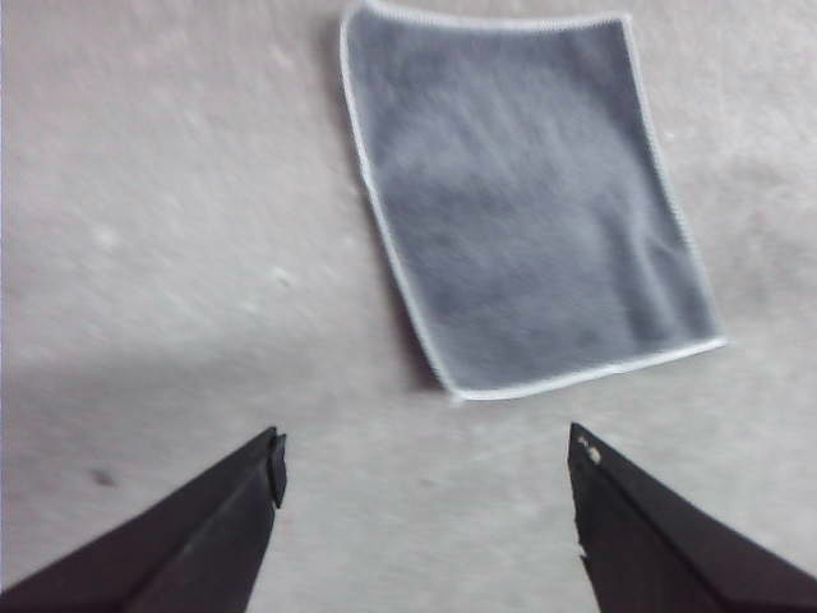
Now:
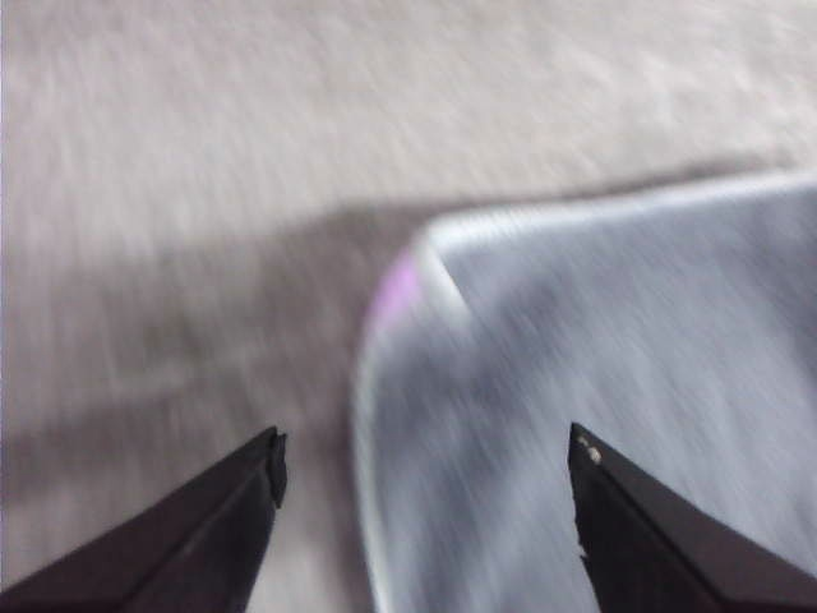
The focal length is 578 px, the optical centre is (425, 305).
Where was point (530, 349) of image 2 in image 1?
[432, 82]
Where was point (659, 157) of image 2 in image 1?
[508, 23]
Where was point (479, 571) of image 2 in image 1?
[405, 154]
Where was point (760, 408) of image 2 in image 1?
[578, 141]
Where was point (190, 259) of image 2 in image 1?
[282, 20]
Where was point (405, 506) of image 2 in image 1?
[369, 121]
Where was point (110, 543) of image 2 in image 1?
on the gripper
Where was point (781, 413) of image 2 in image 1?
[595, 147]
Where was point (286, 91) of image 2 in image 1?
out of view
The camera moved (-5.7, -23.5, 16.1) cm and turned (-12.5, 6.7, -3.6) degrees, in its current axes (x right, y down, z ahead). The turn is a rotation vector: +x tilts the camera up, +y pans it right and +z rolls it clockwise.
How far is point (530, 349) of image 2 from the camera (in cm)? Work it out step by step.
Same point in image 1: (432, 82)
Lens distortion: small
Corrected for the turn = (432, 82) rotated by (12.5, -6.7, 3.6) degrees = (381, -82)
Parallax in y = -82 - 349 = -431 px
Pixels from centre = -82 - 305 = -387 px
Depth = (focal length * move down - pixels from centre * move ahead) / parallax = (578 * (-23.5) - (-387) * 16.1) / (-431) = (-13583 - (-6230.7)) / (-431) = -7352.3 / (-431) = 17.1 cm
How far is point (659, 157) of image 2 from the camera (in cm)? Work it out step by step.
Same point in image 1: (508, 23)
Lens distortion: small
Corrected for the turn = (508, 23) rotated by (12.5, -6.7, 3.6) degrees = (471, -145)
Parallax in y = -145 - 157 = -302 px
Pixels from centre = -145 - 305 = -450 px
Depth = (focal length * move down - pixels from centre * move ahead) / parallax = (578 * (-23.5) - (-450) * 16.1) / (-302) = (-13583 - (-7245)) / (-302) = -6338 / (-302) = 21.0 cm
